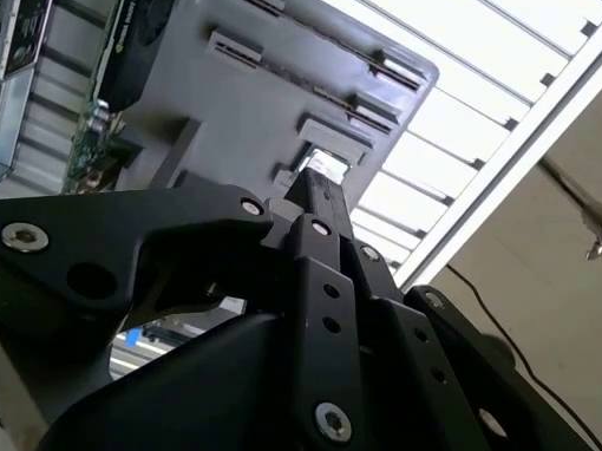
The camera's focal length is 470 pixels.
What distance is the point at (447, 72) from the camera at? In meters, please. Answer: 0.343 meters.
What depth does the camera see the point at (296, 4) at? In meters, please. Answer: The depth is 0.311 meters.
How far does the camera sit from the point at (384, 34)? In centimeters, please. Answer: Approximately 32.7 centimeters.
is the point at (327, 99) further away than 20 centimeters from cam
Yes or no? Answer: yes
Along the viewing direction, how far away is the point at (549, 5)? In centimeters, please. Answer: The camera is 31.9 centimeters from the point at (549, 5).
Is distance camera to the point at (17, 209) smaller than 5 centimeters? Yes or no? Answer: no
